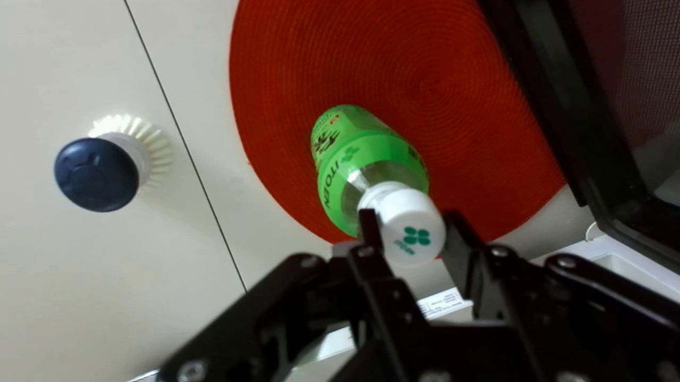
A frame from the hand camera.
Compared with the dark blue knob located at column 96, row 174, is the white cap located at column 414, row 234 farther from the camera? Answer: No
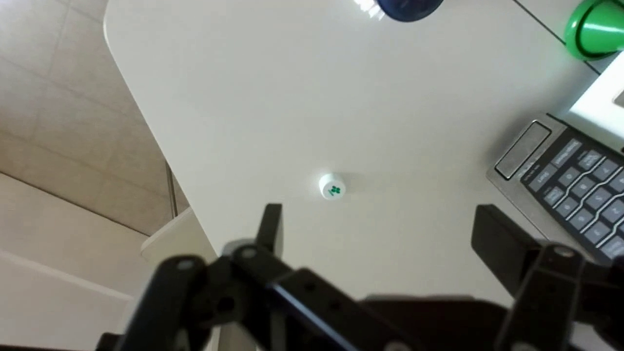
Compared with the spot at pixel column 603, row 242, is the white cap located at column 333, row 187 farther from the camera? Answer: Yes
